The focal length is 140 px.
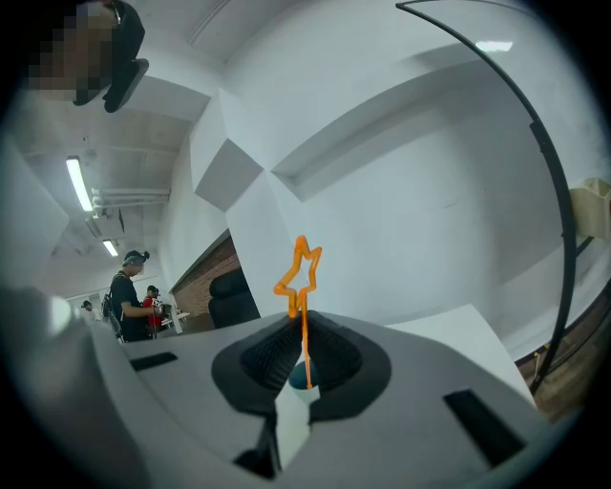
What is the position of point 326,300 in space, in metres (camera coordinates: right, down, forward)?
(0.094, 0.255, 0.589)

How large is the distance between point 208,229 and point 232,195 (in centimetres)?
56.8

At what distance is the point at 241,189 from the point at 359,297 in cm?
76.8

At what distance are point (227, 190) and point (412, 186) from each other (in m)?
0.83

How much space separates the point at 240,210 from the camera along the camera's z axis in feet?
2.29

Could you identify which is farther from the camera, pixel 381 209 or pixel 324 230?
pixel 324 230

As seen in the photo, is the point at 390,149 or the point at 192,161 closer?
the point at 390,149

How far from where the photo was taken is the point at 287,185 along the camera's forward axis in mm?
667

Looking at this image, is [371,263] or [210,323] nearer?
[371,263]

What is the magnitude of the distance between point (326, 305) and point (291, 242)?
0.31 meters

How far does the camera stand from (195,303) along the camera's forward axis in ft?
6.64

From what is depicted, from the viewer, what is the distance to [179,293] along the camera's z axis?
2.73m

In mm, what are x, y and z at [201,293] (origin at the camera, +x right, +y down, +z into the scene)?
(-1451, 747, 1728)

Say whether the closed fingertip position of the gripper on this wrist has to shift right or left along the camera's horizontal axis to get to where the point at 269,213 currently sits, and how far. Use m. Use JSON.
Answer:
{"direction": "left", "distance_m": 0.137}

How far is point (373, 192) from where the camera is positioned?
532mm

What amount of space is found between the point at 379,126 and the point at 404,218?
1.309 ft

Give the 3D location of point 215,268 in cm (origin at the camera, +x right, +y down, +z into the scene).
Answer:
(-92.9, 29.0, 135.4)

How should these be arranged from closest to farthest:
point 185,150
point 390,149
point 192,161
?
point 390,149 < point 192,161 < point 185,150

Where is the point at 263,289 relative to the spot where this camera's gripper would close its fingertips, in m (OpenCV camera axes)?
(-0.192, 0.188, 0.571)

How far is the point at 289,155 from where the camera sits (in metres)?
0.54

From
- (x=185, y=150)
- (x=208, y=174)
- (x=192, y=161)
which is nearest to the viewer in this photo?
(x=208, y=174)

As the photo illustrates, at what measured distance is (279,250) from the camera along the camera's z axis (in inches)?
22.98

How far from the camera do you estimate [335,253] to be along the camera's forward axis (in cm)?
65.2

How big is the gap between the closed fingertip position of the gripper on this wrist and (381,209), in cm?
55.5

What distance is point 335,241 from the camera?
25.37 inches

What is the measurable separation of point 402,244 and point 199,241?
60.98 inches

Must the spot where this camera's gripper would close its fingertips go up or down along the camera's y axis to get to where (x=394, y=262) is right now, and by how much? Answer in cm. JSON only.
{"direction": "down", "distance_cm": 3.2}
